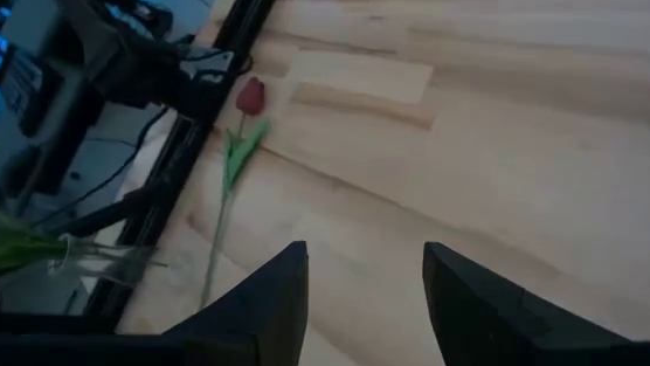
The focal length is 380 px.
What is the distance between the camera and the point at (249, 85)?
=> 0.500 m
how far away is the point at (649, 297) from the camera in this shot
=> 0.219 m
If you stretched a string from the point at (357, 30) straight to the point at (649, 297), how long would it be?
=> 0.366 m
